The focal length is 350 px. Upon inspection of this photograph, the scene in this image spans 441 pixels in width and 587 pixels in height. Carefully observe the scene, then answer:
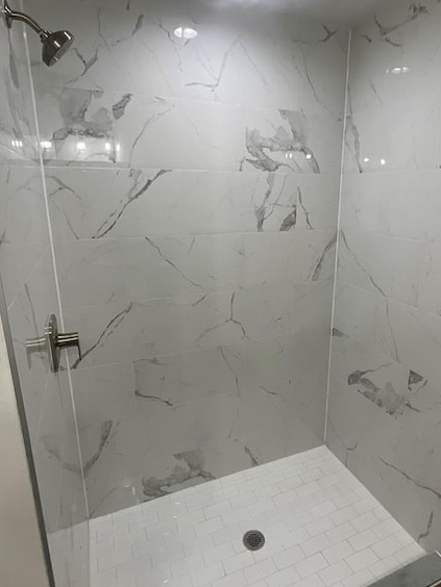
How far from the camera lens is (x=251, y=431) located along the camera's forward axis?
6.15ft

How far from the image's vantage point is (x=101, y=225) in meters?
1.39

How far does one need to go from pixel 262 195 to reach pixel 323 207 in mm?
343

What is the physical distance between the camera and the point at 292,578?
4.54ft

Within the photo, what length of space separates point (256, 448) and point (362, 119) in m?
1.75

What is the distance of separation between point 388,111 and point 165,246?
42.8 inches

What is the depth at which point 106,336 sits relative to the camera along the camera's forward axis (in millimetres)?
1499

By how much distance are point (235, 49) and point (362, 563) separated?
2.17 metres

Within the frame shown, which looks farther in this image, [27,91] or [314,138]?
[314,138]

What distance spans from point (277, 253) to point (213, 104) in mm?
707

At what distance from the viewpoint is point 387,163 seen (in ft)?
4.57

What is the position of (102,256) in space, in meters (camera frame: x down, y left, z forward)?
(-0.15, 0.46, 1.42)

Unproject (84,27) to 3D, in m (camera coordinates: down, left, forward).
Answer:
(-0.94, 0.47, 1.23)

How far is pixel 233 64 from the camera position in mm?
1397

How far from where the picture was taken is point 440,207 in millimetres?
1193

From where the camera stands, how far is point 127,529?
166cm

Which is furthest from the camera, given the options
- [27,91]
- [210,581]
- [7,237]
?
[210,581]

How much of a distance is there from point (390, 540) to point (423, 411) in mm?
620

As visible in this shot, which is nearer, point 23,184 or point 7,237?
point 7,237

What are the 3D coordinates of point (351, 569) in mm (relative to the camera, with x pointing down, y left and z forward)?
(1104, -532, 1393)

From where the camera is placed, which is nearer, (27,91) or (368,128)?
(27,91)

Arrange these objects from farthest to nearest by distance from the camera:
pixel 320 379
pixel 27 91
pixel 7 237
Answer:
pixel 320 379 > pixel 27 91 > pixel 7 237

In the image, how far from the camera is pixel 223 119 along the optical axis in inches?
56.5
